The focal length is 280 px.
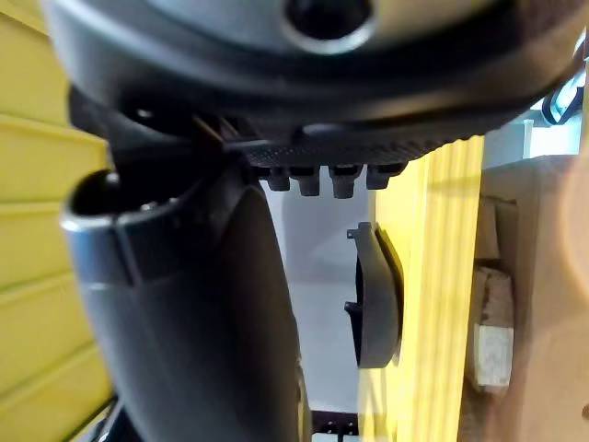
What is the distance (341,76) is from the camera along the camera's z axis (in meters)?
0.051

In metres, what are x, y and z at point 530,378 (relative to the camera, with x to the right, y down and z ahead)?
(0.363, 0.238, 0.439)

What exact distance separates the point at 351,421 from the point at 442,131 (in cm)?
81.9

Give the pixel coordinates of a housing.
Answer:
(376, 295)

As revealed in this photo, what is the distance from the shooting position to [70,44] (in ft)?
0.162

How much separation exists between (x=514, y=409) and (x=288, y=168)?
1.913ft

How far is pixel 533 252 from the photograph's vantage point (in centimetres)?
40.9

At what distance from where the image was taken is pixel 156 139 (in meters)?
0.060

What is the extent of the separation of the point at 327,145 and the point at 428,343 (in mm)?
231

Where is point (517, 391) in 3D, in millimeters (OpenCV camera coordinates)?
(346, 261, 444)

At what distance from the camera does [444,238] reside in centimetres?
22.3

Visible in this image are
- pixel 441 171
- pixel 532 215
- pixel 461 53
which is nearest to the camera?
pixel 461 53

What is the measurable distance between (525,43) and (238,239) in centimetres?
6.6

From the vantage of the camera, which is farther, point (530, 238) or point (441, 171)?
point (530, 238)

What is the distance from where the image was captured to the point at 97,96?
5.7 centimetres

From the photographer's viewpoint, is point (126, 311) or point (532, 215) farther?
point (532, 215)

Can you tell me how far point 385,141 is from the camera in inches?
2.72

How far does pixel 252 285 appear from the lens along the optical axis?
2.50 inches
